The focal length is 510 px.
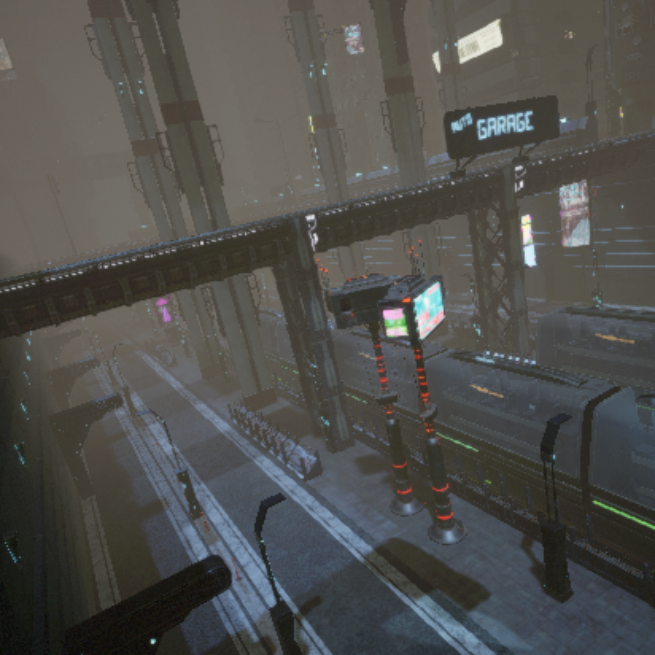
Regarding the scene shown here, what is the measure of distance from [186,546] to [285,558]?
4.86 m

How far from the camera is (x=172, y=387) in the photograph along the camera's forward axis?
43638 mm

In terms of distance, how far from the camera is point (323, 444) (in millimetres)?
27428

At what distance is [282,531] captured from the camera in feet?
67.7

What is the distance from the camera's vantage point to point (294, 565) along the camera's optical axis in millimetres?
18470

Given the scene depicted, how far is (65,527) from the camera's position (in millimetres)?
17249

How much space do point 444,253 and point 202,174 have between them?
2985 centimetres

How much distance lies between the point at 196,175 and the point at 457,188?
15.0 m

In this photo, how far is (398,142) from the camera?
122 feet

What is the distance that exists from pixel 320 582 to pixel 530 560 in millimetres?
7150

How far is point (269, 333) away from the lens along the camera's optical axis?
130 feet

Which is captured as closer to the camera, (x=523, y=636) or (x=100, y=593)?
(x=523, y=636)

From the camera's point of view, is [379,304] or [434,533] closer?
[379,304]

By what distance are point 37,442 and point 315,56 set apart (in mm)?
38439

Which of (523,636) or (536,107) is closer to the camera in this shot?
(523,636)

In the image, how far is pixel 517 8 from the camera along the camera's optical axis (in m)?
54.0

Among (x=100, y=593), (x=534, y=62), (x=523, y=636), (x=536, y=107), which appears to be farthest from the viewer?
(x=534, y=62)

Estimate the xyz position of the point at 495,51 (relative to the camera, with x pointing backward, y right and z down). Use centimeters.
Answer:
(-5627, 1795, -2929)

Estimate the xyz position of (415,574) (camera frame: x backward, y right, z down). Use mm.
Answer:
(-16727, 3000, 8427)

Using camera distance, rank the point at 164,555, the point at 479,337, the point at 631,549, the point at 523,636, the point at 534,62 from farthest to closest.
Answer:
the point at 534,62, the point at 479,337, the point at 164,555, the point at 631,549, the point at 523,636

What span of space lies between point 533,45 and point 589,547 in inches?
2236

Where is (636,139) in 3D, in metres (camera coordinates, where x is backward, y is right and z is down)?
(-34.03, 20.30, -12.26)

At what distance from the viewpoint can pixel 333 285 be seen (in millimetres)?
76019
